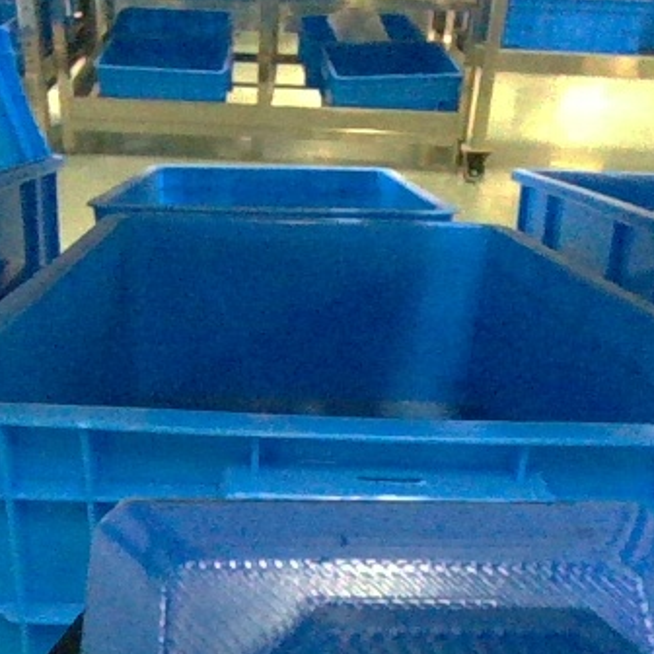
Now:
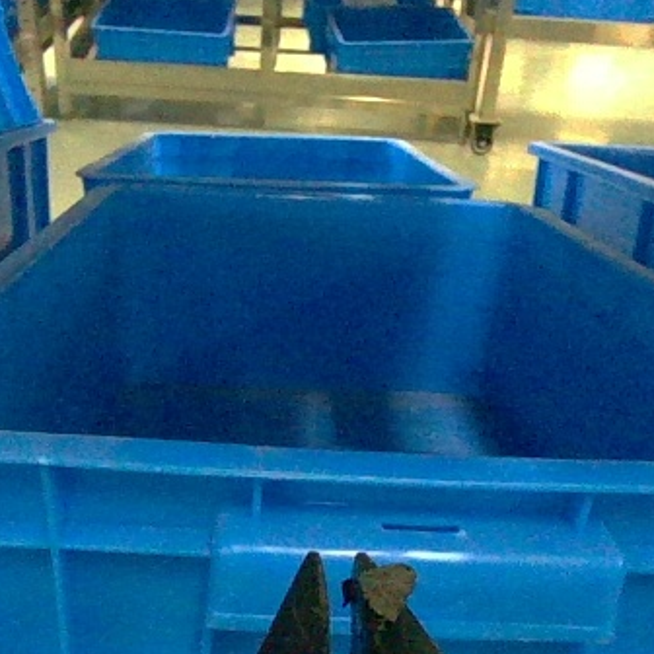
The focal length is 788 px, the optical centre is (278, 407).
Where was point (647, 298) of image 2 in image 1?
[602, 304]
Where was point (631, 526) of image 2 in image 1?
[562, 477]
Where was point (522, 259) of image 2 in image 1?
[499, 275]
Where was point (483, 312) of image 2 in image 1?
[466, 325]
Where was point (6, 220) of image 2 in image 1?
[19, 250]
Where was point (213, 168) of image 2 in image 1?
[213, 198]
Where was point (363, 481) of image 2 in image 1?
[339, 439]
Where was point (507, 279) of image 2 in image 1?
[486, 294]
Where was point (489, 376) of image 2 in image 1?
[473, 384]
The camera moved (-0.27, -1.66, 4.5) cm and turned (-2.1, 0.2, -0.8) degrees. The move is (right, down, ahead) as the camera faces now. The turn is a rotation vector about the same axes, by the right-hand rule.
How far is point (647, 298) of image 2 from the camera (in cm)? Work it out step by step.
In image 1: (602, 304)
Lens distortion: small
With the camera's turn undone = (602, 304) rotated by (2.1, -0.2, 0.8) degrees = (602, 279)
Disparity in x = 602 - 647 = -45 px
Pixels from centre = 602 - 278 = 324 px
Depth = (focal length * move right - pixels from centre * move ahead) / disparity = (788 * (-0.27) - 324 * 4.5) / (-45) = (-212.76 - 1458) / (-45) = -1670.76 / (-45) = 37.1 cm
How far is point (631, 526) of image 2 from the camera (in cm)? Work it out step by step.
In image 1: (562, 477)
Lens distortion: small
With the camera's turn undone = (562, 477) rotated by (2.1, -0.2, 0.8) degrees = (557, 452)
Disparity in x = 557 - 631 = -74 px
Pixels from centre = 557 - 278 = 279 px
Depth = (focal length * move right - pixels from centre * move ahead) / disparity = (788 * (-0.27) - 279 * 4.5) / (-74) = (-212.76 - 1255.5) / (-74) = -1468.26 / (-74) = 19.8 cm
